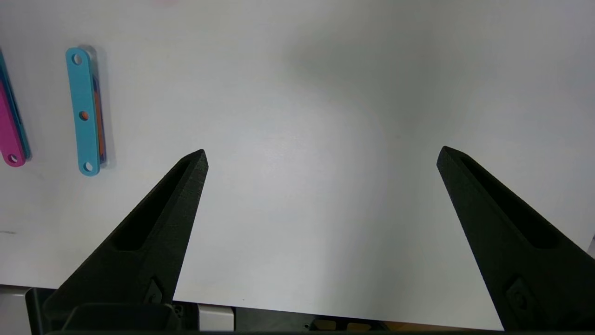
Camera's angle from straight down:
16 degrees
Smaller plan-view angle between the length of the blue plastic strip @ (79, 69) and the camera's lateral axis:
84 degrees
